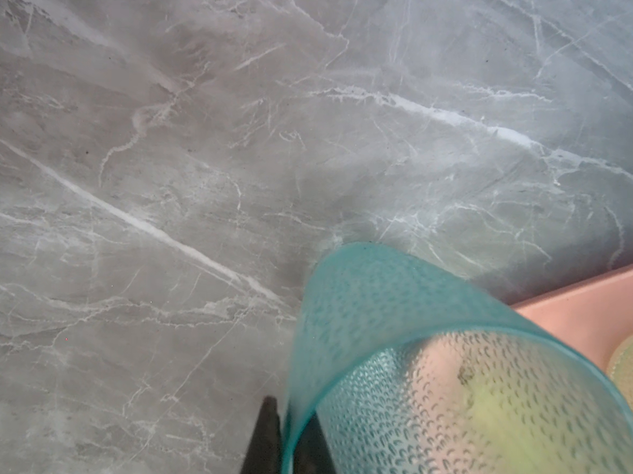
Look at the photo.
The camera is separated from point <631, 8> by 191 millimetres.
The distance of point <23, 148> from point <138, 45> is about 82 millimetres.
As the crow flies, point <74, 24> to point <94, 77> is 28 millimetres.
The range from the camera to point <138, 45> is 180 millimetres.
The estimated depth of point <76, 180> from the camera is 186 millimetres.
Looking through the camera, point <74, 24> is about 178 millimetres away.
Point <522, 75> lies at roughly 192 millimetres from the camera.
